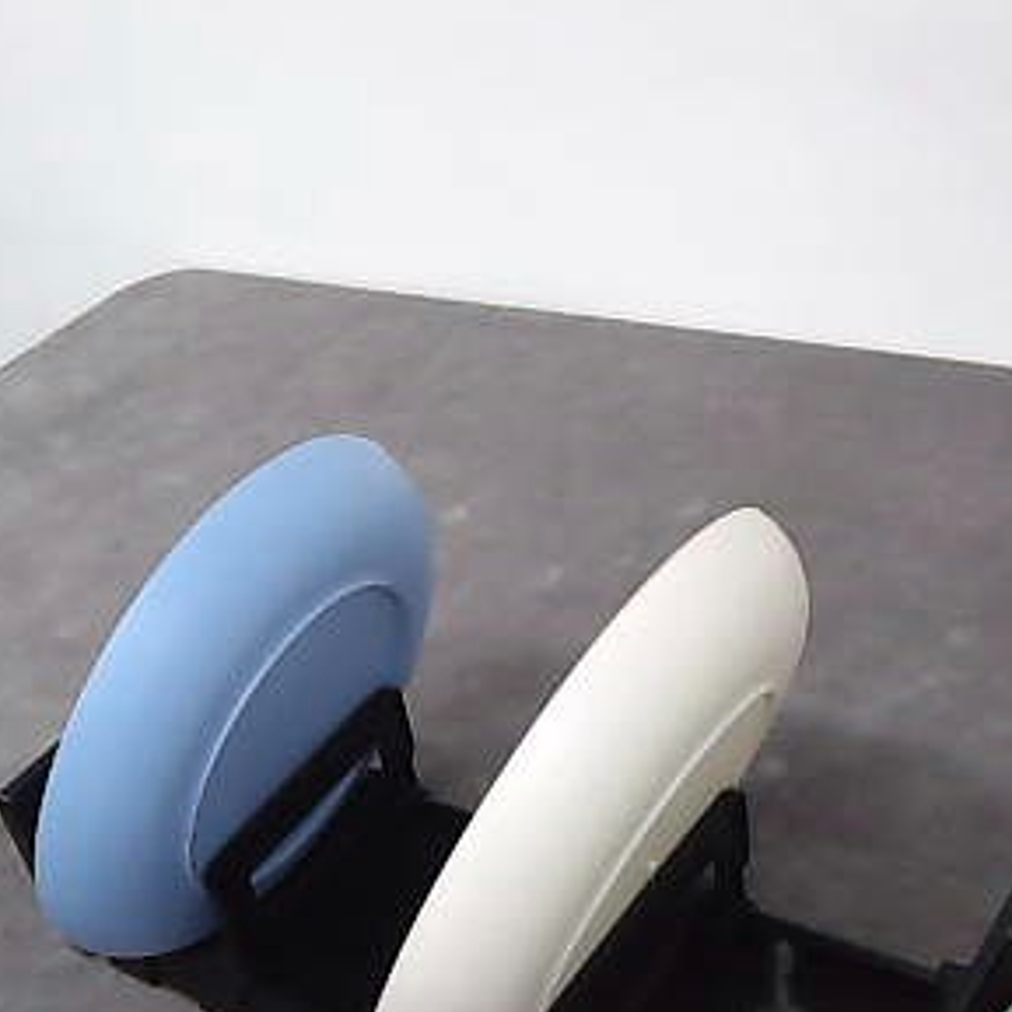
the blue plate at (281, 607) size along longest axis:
7.3 in
